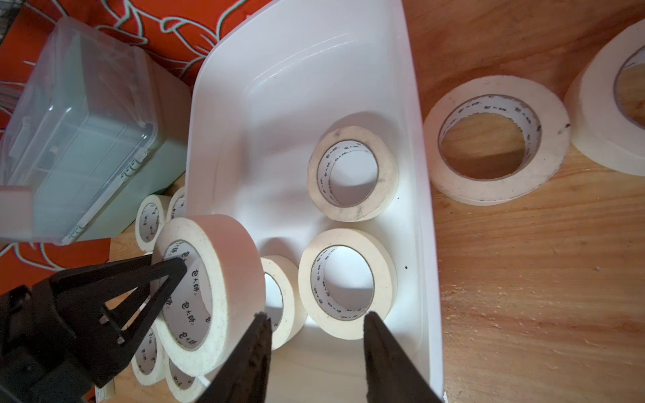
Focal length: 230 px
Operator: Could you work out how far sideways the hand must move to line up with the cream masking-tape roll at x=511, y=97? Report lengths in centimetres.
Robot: It comes to 18.2 cm right.
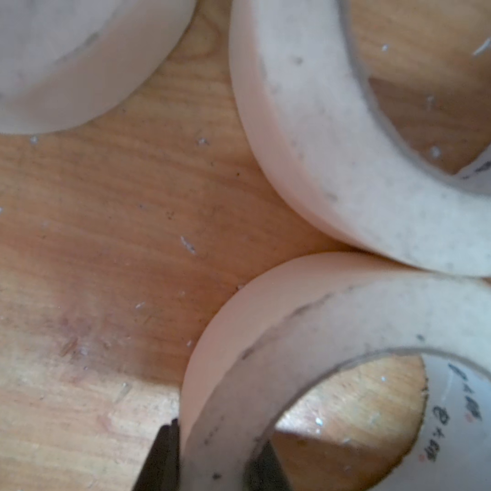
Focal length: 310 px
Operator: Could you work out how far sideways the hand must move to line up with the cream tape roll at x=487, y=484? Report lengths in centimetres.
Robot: It comes to 8.4 cm right.
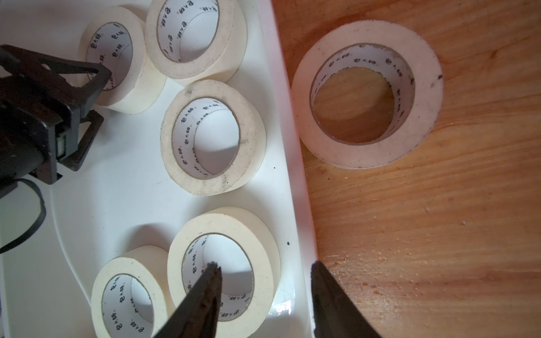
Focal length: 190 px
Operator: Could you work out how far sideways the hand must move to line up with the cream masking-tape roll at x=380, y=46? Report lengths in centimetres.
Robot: It comes to 9.4 cm right.
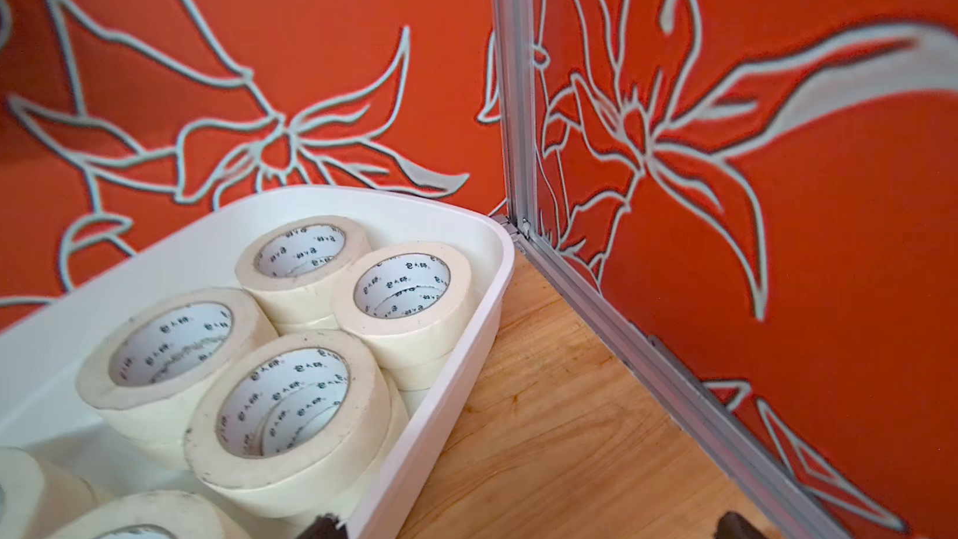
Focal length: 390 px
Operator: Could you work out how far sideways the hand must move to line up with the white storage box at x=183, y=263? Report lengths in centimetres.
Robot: It comes to 29.4 cm left.
